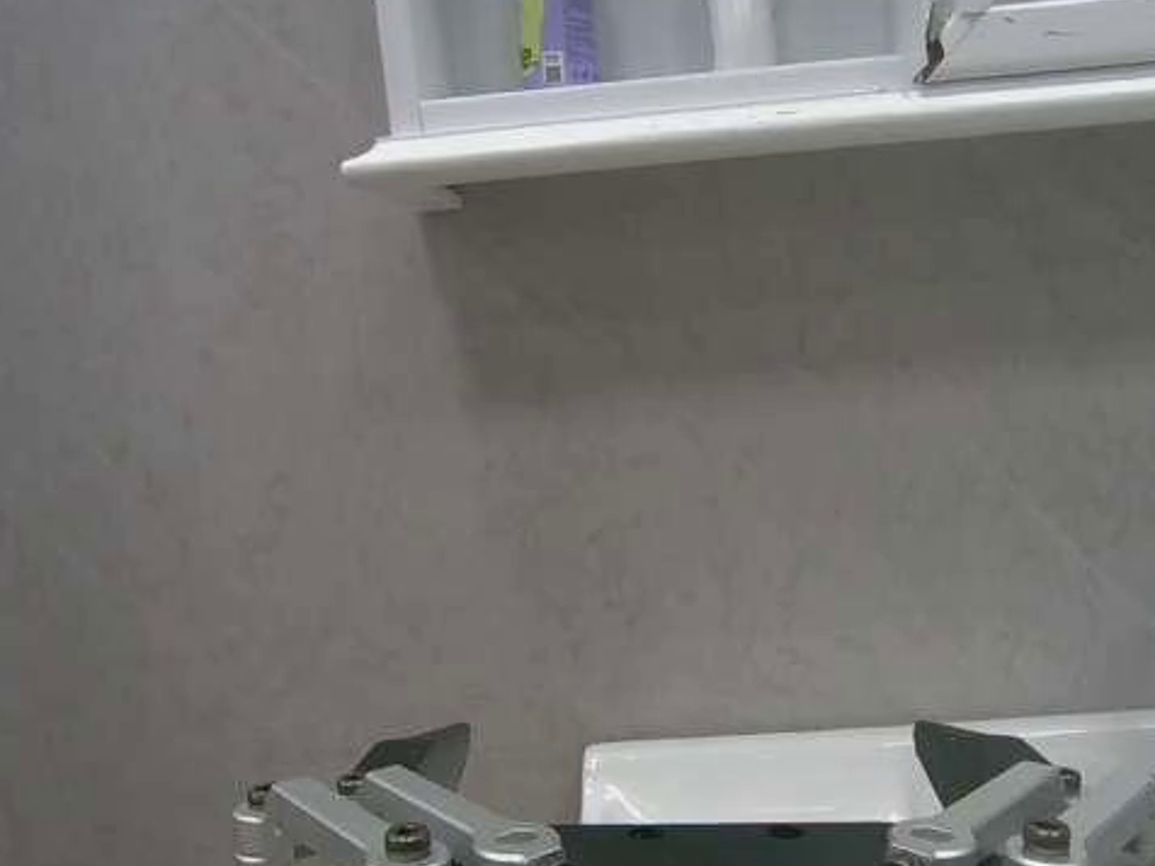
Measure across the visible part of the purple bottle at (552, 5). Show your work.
Actual size ≈ 3.9 cm
Opposite edges: (520, 8), (590, 3)
Size in pixels = √((590 - 520)² + (8 - 3)²) = 70 px
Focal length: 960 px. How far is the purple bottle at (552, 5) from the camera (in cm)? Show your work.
Depth = focal length × actual size / size in pixels = 960 × 3.9 / 70 = 53.5 cm
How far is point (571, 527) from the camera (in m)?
0.650
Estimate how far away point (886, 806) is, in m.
0.630
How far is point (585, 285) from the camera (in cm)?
61.5
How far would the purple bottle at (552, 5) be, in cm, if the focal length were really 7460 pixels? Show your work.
Depth = focal length × actual size / size in pixels = 7460 × 3.9 / 70 = 415.6 cm
